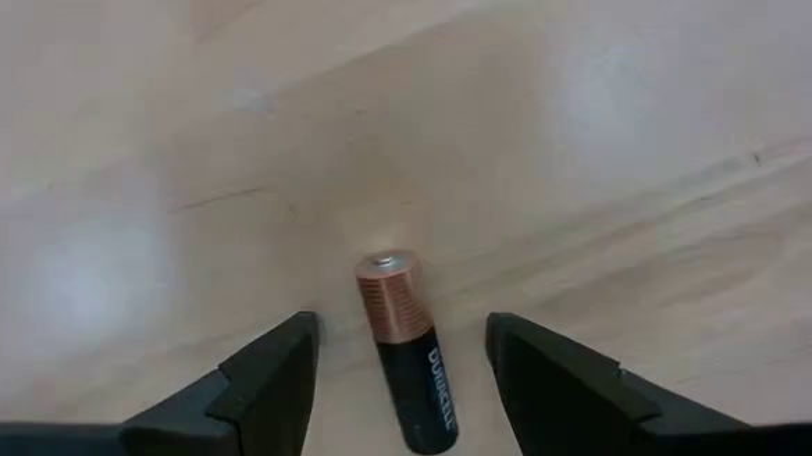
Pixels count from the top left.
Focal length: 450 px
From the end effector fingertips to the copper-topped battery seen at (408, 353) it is 0.4 in.
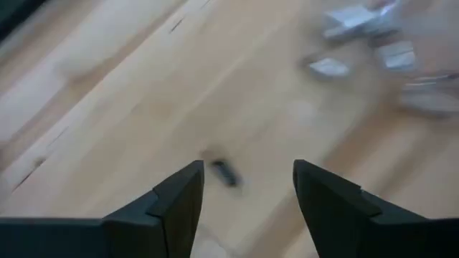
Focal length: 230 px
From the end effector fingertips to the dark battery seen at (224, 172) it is 5.6 in.
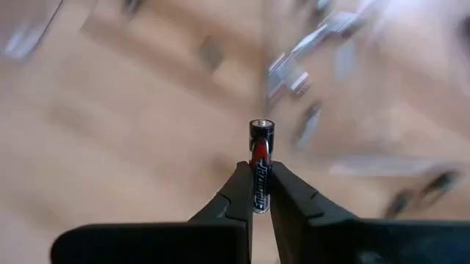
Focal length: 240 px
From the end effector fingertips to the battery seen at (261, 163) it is 0.6 in.
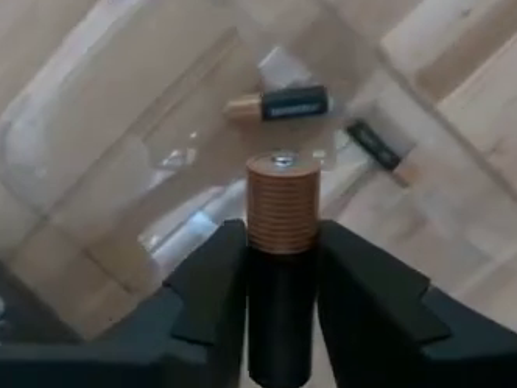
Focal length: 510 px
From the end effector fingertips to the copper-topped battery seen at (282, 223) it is 0.8 in.
